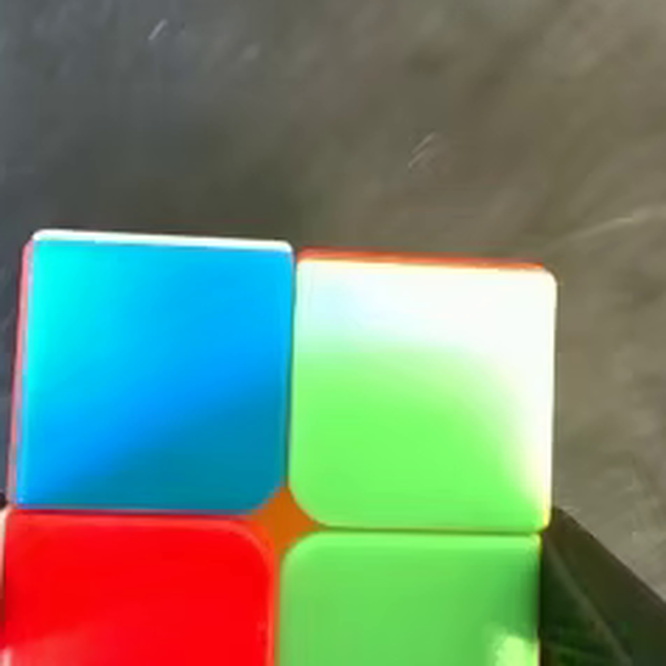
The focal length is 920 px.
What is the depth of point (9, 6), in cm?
16.3
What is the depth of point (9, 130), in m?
0.161
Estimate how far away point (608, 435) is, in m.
0.184
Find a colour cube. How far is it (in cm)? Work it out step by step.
Location: (278, 513)
Opposite edges: (8, 480), (548, 508)
Size in the image = sqrt((548 - 8)^2 + (508 - 480)^2) = 541 px
True size ≈ 4.8 cm
Depth = focal length * true size / size in the image = 920 * 4.8 / 541 = 8.2 cm
